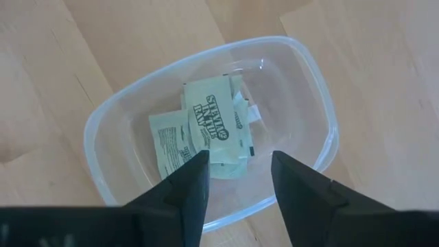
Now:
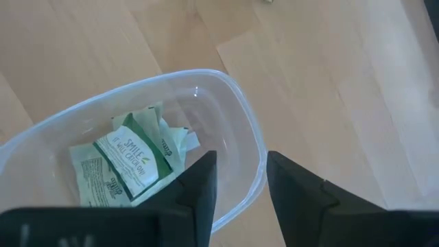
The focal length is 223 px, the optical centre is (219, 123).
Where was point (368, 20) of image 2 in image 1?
out of view
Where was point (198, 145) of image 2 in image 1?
[259, 117]
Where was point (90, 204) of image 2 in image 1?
[165, 169]
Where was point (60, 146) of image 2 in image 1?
[138, 117]
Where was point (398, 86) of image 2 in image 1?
out of view
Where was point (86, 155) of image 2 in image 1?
[162, 124]
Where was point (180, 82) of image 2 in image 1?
[243, 54]
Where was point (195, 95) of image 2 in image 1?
[261, 65]
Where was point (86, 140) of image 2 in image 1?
[159, 112]
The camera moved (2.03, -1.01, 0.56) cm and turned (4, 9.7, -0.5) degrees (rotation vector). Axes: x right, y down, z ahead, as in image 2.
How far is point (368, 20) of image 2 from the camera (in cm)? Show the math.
Match in image 1: out of view, so can't triangulate
Depth by eye ≈ 22.1 cm
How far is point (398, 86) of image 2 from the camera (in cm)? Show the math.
Match in image 1: out of view, so can't triangulate
Depth by eye ≈ 23.2 cm
